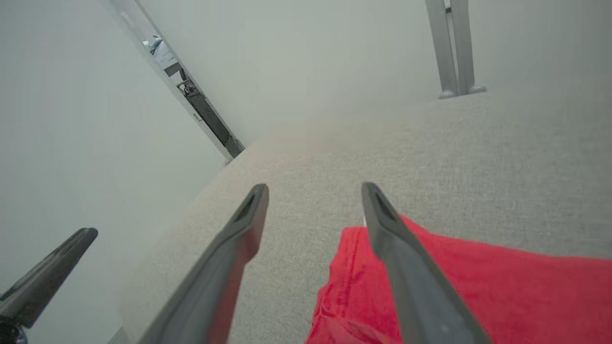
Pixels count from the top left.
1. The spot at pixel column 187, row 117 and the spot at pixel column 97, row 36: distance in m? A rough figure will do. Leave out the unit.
0.36
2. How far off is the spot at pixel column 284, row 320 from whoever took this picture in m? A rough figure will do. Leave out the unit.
0.21
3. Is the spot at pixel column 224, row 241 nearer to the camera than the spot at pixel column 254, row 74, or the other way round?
spot at pixel column 224, row 241
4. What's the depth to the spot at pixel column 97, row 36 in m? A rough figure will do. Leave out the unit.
0.71
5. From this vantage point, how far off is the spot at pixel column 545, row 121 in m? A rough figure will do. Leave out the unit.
0.24
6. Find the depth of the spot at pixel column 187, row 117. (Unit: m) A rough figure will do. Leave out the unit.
0.93
